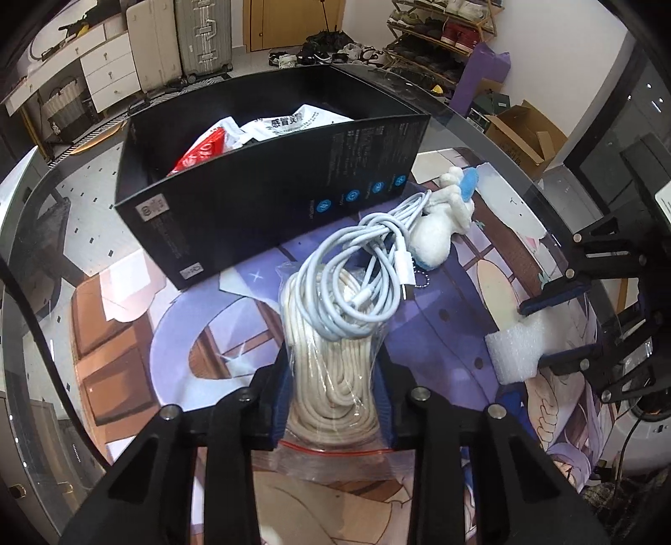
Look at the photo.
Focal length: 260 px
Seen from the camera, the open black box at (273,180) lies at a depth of 11.2 centimeters.
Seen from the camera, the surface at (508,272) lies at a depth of 17.8 centimeters.
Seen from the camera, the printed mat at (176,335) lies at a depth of 12.4 centimeters.
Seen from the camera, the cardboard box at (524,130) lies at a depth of 90.3 centimeters.
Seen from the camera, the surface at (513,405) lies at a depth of 12.7 centimeters.
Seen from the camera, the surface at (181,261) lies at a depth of 11.6 centimeters.
